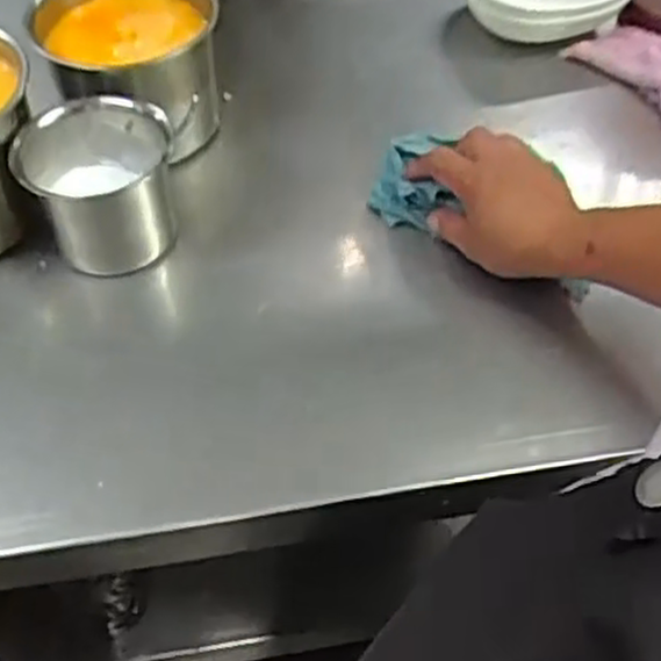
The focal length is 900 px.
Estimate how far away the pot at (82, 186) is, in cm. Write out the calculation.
Edge pixels: (92, 96), (93, 277)
Physical size ≈ 14.0 cm
Apparent size = √((93 - 92)² + (277 - 96)²) = 181 px
Distance = focal length × physical size / apparent size = 900 × 14.0 / 181 = 69.6 cm
